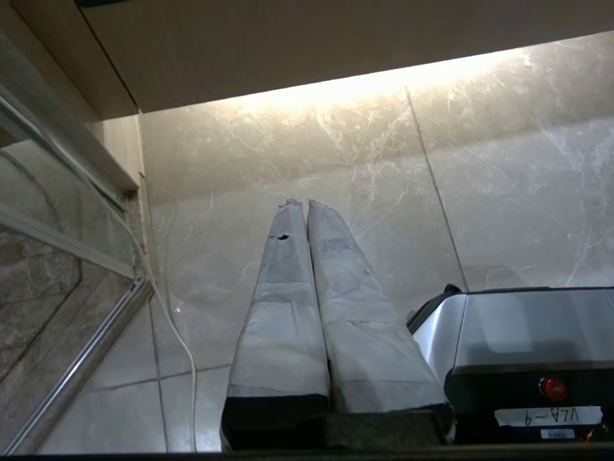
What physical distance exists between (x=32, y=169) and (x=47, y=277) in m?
0.394

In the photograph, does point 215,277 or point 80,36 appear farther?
point 215,277

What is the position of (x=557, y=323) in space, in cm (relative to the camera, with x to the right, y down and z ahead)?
(31.6, 11.8, 56.0)

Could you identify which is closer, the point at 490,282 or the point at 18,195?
the point at 18,195

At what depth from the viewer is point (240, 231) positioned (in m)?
0.822

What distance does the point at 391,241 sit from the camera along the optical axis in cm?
83.9

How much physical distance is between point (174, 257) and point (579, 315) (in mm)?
648

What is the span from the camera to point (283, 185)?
854mm

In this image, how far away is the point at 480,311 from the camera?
55.6cm

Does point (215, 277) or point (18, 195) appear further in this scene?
point (215, 277)

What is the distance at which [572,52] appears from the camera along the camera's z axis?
98.5 cm

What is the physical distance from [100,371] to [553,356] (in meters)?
0.712

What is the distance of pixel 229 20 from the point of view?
503 mm

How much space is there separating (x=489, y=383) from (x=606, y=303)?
0.188m

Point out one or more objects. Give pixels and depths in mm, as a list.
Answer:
- pale floor (531, 191): 888 mm

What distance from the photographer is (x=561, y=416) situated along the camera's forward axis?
547 millimetres

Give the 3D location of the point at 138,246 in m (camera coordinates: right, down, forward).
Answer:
(-0.315, 0.029, 0.761)

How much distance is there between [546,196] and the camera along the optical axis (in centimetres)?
88.6
